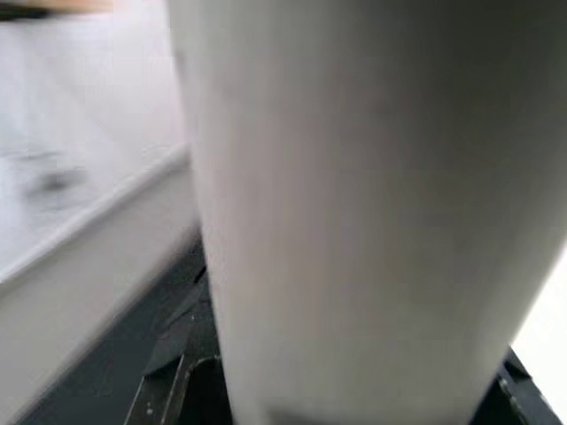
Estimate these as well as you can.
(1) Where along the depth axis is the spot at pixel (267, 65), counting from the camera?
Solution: About 4.2 cm.
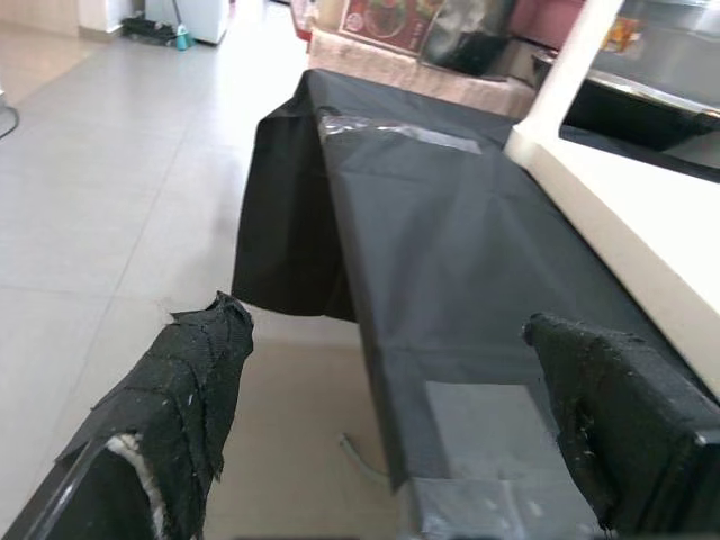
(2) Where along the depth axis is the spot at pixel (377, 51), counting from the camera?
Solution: About 96.6 cm.
